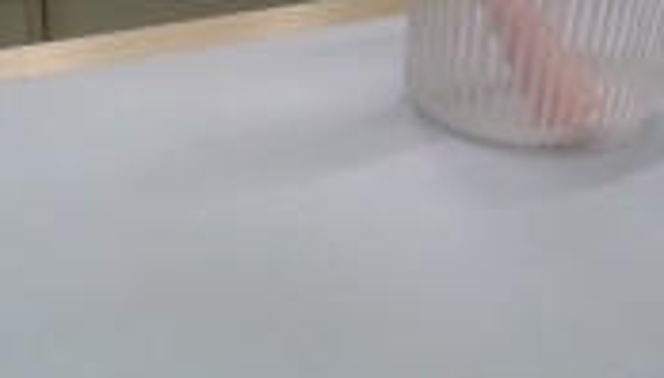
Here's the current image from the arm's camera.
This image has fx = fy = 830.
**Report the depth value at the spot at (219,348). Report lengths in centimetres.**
25.8 cm

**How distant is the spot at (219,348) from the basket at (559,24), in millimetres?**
193 mm

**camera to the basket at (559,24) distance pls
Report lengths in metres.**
0.344 m

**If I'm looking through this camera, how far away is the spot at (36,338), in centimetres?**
25.5 cm

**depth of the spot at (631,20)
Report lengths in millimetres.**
354 mm

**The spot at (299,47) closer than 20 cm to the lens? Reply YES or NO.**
NO

